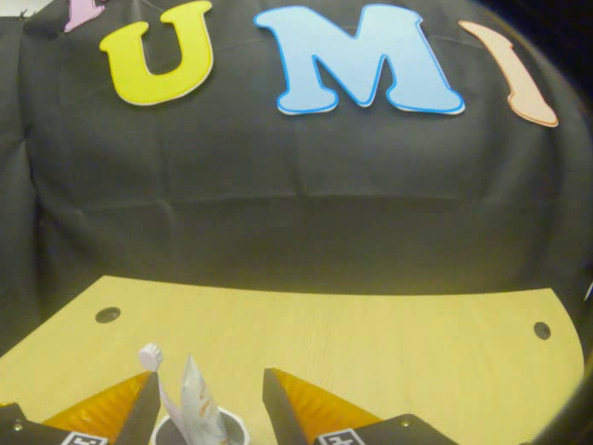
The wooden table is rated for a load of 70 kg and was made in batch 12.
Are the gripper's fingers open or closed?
Open
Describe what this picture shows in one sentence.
A gripper with orange and black fingers is over a light wooden table, near a white container with pale items standing in it, with large colourful letters on a black cloth behind.
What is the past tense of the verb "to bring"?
Brought
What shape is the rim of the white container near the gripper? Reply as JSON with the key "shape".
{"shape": "round"}
Which is closest to the camera between the point near (391,350) and the surface at (231,261)?
the point near (391,350)
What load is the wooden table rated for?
70 kg
What depth does the camera see the surface at (403,252) at in mm?
542 millimetres
How far is the surface at (300,217) from where the picture was taken in mm?
575 millimetres
